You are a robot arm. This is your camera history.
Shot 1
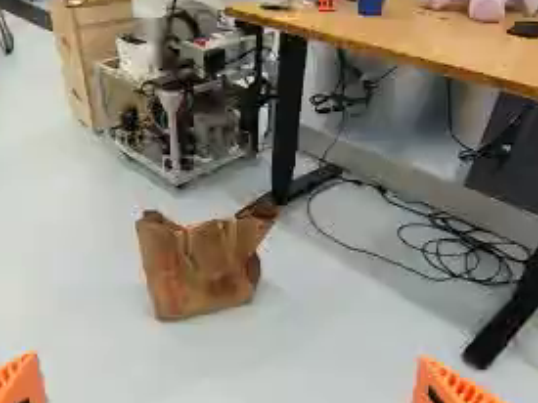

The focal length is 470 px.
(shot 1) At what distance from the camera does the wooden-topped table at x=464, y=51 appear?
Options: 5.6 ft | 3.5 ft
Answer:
3.5 ft
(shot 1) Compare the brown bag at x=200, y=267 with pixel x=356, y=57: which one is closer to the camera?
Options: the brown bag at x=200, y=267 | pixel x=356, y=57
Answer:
the brown bag at x=200, y=267
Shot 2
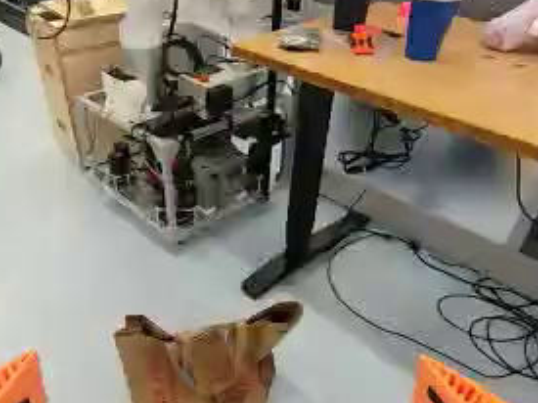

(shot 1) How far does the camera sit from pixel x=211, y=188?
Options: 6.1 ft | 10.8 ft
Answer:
6.1 ft
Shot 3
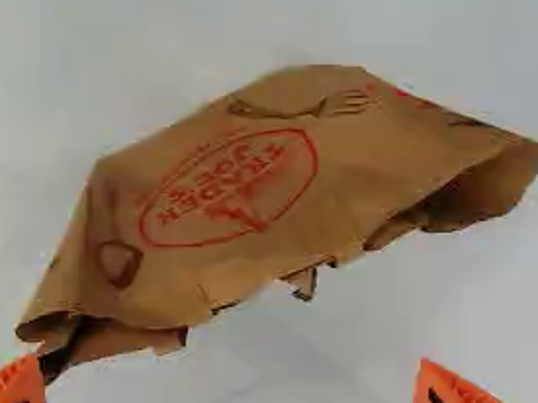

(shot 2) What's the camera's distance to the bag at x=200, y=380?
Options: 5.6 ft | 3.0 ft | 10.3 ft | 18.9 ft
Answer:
3.0 ft
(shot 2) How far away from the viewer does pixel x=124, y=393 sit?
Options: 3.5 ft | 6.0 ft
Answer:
3.5 ft
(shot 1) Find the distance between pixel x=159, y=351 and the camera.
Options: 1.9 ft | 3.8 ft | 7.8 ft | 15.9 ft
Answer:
3.8 ft
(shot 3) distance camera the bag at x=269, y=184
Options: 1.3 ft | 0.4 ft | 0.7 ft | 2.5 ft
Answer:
1.3 ft
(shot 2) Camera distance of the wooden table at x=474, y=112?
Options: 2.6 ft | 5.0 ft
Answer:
2.6 ft
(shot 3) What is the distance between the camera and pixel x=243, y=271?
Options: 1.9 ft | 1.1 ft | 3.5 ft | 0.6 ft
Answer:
1.1 ft
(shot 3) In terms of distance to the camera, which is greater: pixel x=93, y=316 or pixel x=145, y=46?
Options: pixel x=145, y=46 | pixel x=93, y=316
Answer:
pixel x=145, y=46
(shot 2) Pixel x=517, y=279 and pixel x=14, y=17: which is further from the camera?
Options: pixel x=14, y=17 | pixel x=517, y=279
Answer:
pixel x=14, y=17
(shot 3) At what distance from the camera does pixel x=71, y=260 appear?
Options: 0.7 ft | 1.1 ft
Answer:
1.1 ft
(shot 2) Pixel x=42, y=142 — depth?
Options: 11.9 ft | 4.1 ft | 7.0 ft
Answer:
7.0 ft
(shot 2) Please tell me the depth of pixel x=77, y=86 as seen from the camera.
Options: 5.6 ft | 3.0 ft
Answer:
5.6 ft
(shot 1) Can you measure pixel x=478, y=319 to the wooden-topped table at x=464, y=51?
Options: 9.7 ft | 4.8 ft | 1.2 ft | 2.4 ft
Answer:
2.4 ft
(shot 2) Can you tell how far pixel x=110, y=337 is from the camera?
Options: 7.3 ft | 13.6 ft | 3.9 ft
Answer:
3.9 ft
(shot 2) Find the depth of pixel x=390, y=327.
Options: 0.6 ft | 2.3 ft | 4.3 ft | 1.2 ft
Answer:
4.3 ft
